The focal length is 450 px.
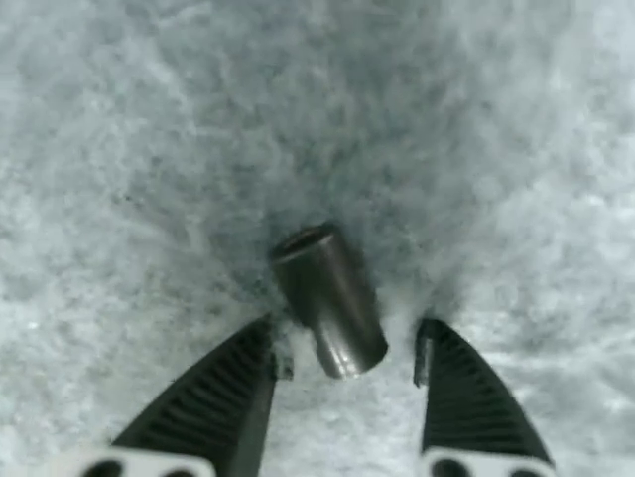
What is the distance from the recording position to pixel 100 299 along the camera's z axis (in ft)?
0.460

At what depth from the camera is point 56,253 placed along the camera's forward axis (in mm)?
136

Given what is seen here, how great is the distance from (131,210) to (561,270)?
0.437 ft

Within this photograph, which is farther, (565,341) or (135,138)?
(565,341)

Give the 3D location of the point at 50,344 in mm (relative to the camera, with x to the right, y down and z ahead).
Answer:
(-89, 34, 144)

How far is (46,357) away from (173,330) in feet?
0.139

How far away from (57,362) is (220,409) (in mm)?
86

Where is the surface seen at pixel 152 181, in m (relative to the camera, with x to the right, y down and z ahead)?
(-0.051, -0.017, 0.130)

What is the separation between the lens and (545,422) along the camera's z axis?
15.7 cm

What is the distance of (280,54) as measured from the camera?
122 mm

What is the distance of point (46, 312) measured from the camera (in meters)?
0.141

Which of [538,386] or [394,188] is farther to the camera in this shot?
[538,386]

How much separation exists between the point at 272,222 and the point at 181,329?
46 mm

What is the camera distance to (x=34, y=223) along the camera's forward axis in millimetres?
133

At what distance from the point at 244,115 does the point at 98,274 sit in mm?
66

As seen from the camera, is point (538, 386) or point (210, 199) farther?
point (538, 386)

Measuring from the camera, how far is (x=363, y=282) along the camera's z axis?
0.138m

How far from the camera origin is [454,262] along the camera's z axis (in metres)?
0.140

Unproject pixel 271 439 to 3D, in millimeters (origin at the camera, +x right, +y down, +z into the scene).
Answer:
(-20, 69, 156)

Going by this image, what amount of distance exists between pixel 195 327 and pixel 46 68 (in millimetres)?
85

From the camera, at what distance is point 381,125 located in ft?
0.420
